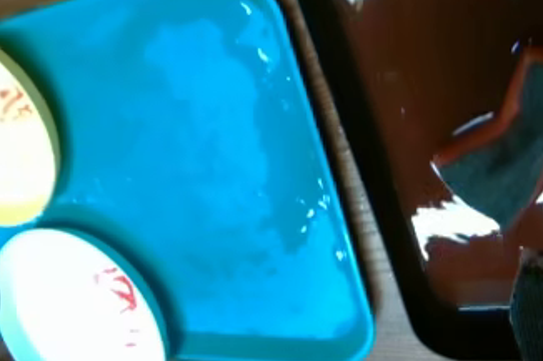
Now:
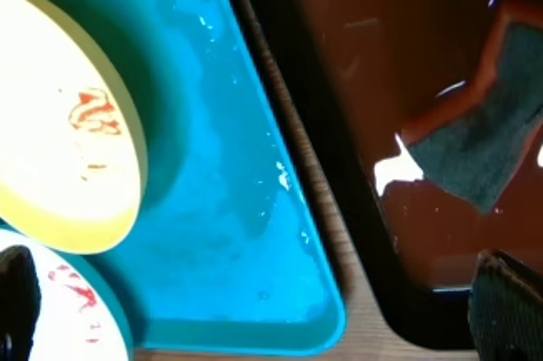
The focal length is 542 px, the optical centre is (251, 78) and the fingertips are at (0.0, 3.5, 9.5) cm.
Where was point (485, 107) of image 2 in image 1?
[509, 136]
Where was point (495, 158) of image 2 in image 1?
[517, 182]
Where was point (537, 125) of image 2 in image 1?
out of view
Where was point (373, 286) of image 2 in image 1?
[405, 300]
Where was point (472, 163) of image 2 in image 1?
[496, 186]
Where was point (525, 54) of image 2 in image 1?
out of view
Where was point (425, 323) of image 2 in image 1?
[452, 335]
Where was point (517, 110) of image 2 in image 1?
[537, 139]
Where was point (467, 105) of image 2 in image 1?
[493, 134]
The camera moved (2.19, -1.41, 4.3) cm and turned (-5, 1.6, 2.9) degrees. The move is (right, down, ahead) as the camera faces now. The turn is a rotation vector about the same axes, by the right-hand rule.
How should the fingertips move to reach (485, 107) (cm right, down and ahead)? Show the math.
In image 1: (509, 136)
Lens distortion: small
Without the rotation = (509, 136) rotated by (5, -1.6, -2.9) degrees = (491, 76)
Shift in y = 76 − 107 = -31 px
Pixels from centre = 76 − 78 = -2 px
Depth = (focal length × move down − pixels from centre × move ahead) / shift = (542 × (-1.41) − (-2) × 4.3) / (-31) = (-764.22 − (-8.6)) / (-31) = -755.62 / (-31) = 24.4 cm
Right of the camera = (x − centre x) × depth / focal length = (485 − 251) × 24.4 / 542 = 10.5 cm
Down from the camera = (y − centre y) × depth / focal length = (107 − 78) × 24.4 / 542 = 1.3 cm
From the fingertips = (right, down, depth) − fingertips = (10.5, 1.3, 24.4) − (0.0, 3.5, 9.5) = (10.5, -2.2, 14.9) cm
Between the fingers? no
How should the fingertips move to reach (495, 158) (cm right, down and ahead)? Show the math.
In image 1: (517, 182)
Lens distortion: small
Without the rotation = (517, 182) rotated by (5, -1.6, -2.9) degrees = (499, 120)
Shift in y = 120 − 158 = -38 px
Pixels from centre = 120 − 78 = 42 px
Depth = (focal length × move down − pixels from centre × move ahead) / shift = (542 × (-1.41) − 42 × 4.3) / (-38) = (-764.22 − 180.6) / (-38) = -944.82 / (-38) = 24.9 cm
Right of the camera = (x − centre x) × depth / focal length = (495 − 251) × 24.9 / 542 = 11.2 cm
Down from the camera = (y − centre y) × depth / focal length = (158 − 78) × 24.9 / 542 = 3.7 cm
From the fingertips = (right, down, depth) − fingertips = (11.2, 3.7, 24.9) − (0.0, 3.5, 9.5) = (11.2, 0.2, 15.4) cm
Between the fingers? no
